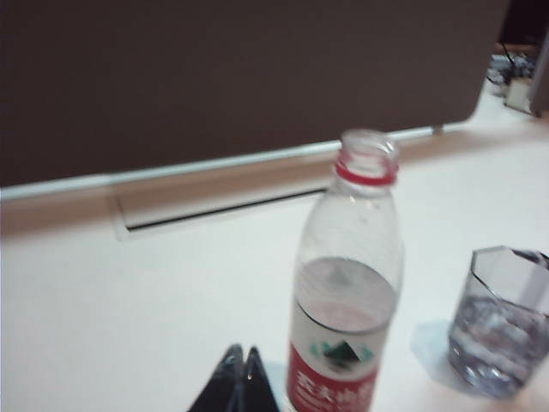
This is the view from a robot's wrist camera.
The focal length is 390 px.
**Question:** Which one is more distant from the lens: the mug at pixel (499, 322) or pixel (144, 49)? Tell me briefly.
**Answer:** pixel (144, 49)

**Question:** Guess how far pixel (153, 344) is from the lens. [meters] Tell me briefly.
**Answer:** 0.36m from the camera.

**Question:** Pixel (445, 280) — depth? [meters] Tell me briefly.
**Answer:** Maybe 0.46m.

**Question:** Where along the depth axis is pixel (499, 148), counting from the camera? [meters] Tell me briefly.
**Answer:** I'd estimate 0.84m.

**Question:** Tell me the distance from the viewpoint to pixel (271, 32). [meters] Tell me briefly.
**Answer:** It's 0.58m away.

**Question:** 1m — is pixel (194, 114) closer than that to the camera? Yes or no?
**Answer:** Yes

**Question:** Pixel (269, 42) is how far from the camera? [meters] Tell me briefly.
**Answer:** The depth is 0.59m.

